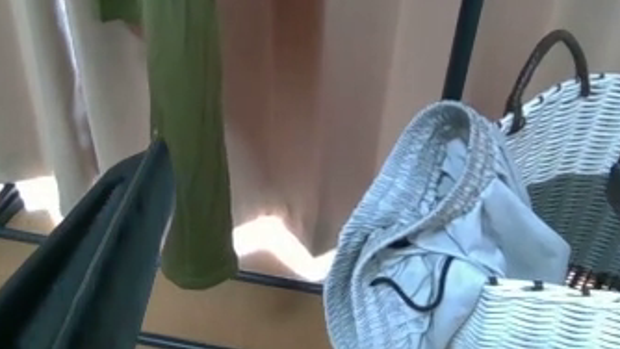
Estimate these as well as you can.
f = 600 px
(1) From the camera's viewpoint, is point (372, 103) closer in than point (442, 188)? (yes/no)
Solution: No.
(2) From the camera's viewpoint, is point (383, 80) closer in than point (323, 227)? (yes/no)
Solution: Yes.
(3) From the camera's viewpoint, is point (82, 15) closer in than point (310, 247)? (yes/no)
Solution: Yes.
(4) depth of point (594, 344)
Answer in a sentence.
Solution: Point (594, 344) appears at a camera distance of 43.2 centimetres.
